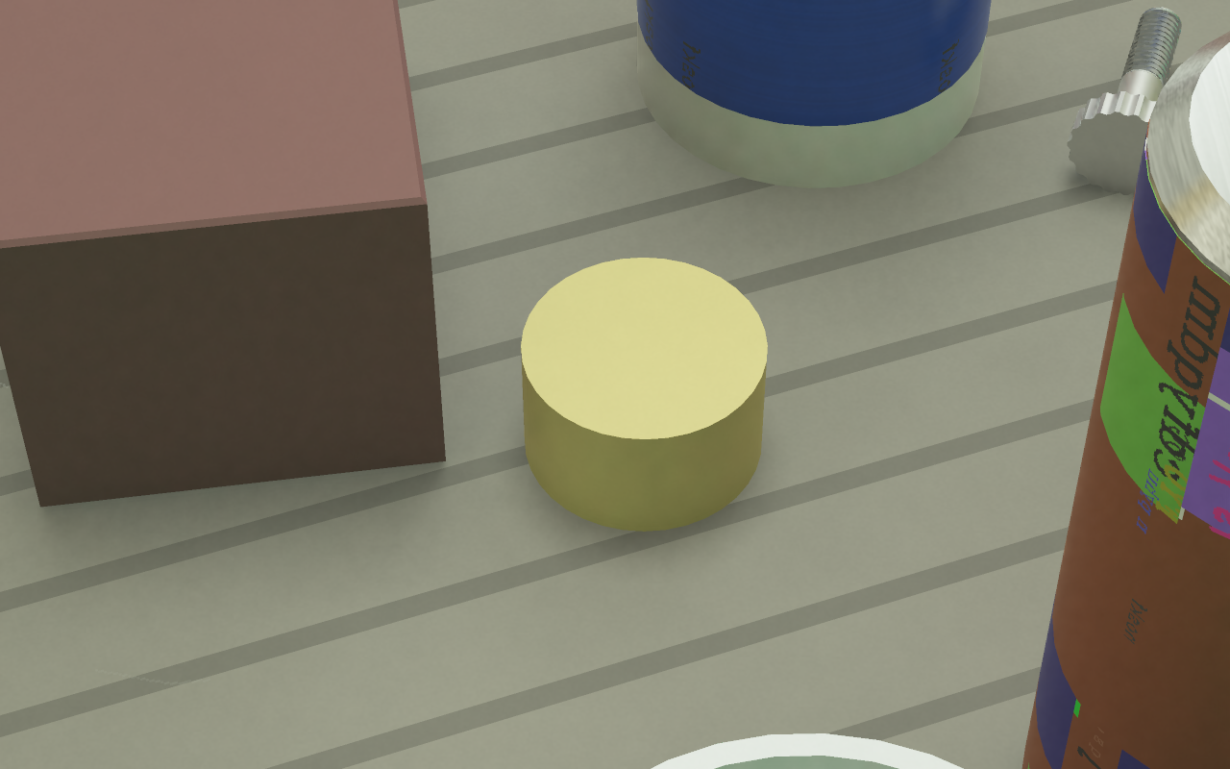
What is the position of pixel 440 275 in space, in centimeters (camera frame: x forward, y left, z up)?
(47.0, 3.0, 1.9)

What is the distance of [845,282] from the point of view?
469 mm

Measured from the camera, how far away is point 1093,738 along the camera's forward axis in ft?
1.176

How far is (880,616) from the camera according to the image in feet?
1.381

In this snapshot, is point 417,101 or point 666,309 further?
point 417,101

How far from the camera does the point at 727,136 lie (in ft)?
1.577

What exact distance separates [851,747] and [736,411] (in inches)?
4.64

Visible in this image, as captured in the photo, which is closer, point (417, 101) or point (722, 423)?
point (722, 423)

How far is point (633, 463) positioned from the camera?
1.378 ft

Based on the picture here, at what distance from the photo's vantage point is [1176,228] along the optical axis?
0.966 feet

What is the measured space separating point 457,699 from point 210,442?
0.191 ft

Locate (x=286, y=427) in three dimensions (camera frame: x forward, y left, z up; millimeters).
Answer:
(429, 52, -7)

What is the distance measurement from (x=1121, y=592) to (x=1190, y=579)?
14 millimetres

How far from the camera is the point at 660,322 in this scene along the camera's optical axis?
17.00 inches

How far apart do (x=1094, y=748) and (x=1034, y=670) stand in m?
0.055

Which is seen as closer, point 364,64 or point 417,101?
point 364,64

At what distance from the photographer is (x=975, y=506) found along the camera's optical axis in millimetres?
436
